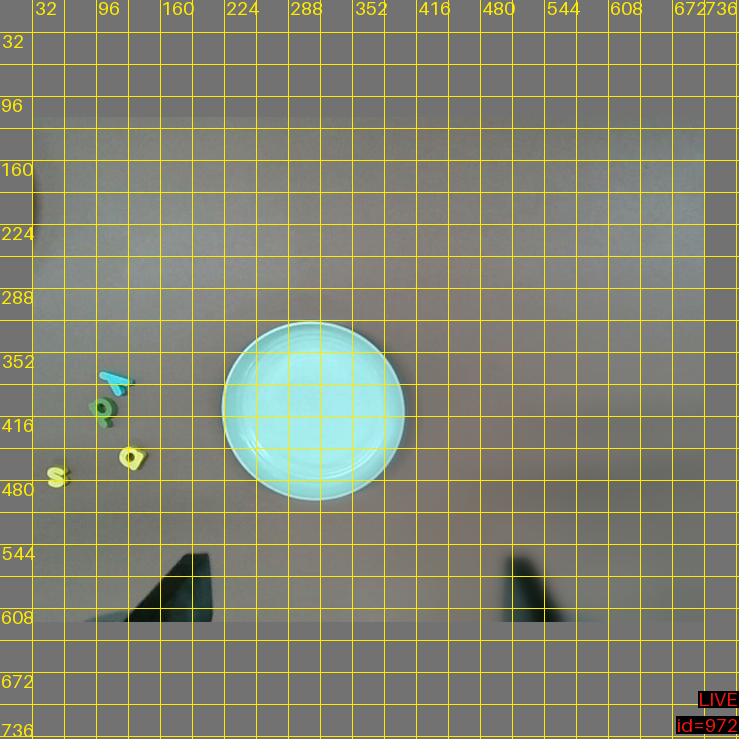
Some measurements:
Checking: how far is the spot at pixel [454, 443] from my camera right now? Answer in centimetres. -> 56.3 centimeters
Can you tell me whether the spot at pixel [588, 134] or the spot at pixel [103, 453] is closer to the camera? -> The spot at pixel [588, 134]
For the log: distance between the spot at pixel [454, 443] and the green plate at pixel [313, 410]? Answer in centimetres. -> 16.5 centimeters
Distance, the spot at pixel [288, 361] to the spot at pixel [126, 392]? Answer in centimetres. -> 19.3 centimeters
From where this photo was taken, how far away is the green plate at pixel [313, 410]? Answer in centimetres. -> 56.6 centimeters
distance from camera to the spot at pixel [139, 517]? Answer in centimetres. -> 60.1 centimeters
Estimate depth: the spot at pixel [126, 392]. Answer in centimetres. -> 58.2 centimeters
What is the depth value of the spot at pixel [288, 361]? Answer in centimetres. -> 56.0 centimeters
